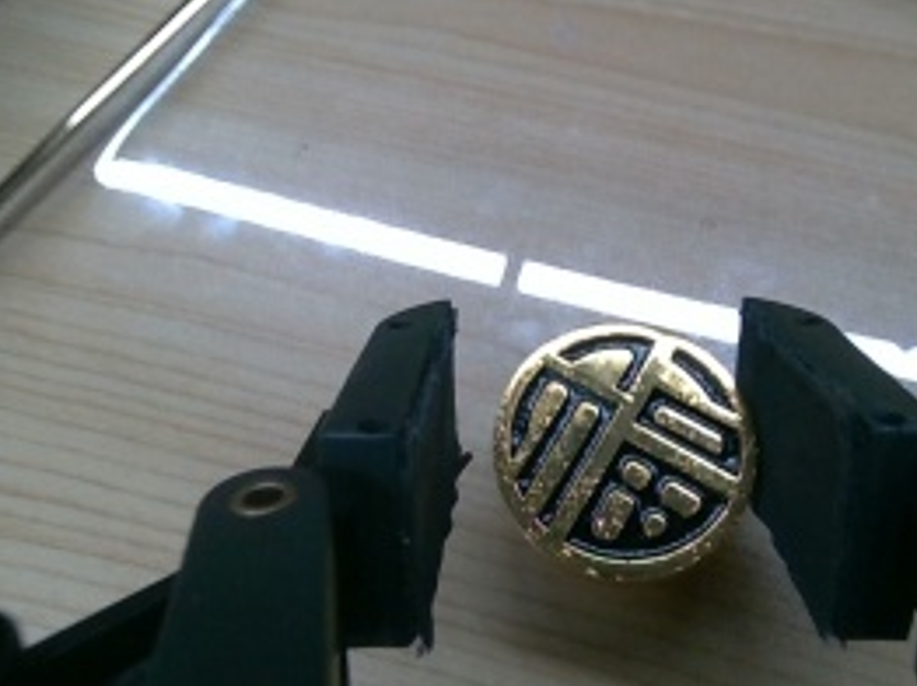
[INFO] width of the round gold medallion (m): 0.03
